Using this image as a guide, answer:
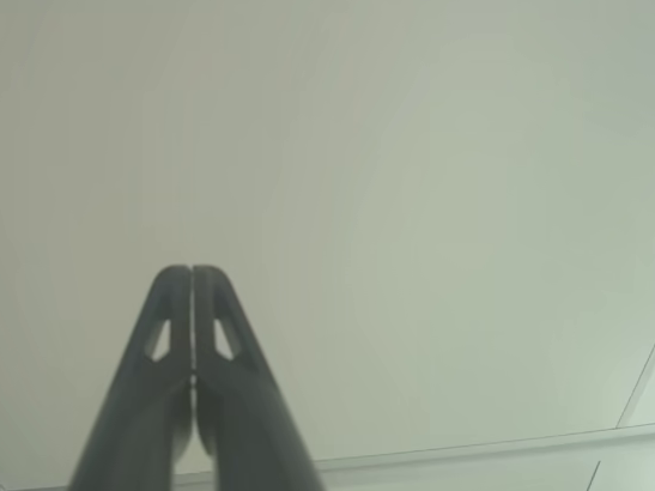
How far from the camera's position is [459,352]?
2.767ft

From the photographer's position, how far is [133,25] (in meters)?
0.495

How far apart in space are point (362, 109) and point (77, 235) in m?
0.332

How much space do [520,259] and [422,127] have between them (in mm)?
230

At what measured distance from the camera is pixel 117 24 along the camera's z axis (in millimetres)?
490

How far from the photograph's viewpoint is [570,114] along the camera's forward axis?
2.130ft

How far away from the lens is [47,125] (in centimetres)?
53.0

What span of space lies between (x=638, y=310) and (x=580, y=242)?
0.534 feet

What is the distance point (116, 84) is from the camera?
1.713 ft

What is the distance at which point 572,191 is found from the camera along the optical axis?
0.711m

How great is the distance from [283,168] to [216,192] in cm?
7.5

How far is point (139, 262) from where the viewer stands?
0.651 meters

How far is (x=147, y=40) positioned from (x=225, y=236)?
0.776 ft

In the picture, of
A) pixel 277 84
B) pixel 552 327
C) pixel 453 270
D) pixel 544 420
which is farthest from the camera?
pixel 544 420

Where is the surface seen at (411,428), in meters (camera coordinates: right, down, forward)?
(0.115, 0.264, 0.924)

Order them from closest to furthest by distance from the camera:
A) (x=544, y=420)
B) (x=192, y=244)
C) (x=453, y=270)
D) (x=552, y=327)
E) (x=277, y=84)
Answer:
(x=277, y=84) < (x=192, y=244) < (x=453, y=270) < (x=552, y=327) < (x=544, y=420)

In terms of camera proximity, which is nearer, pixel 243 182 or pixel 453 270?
pixel 243 182

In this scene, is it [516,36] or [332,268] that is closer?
[516,36]

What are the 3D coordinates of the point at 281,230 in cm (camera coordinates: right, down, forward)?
(-5.2, -1.7, 66.5)

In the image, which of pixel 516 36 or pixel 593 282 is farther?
pixel 593 282

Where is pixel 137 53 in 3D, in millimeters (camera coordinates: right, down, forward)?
(-173, -177, 510)

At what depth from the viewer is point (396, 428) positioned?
91.8 cm

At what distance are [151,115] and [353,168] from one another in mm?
219
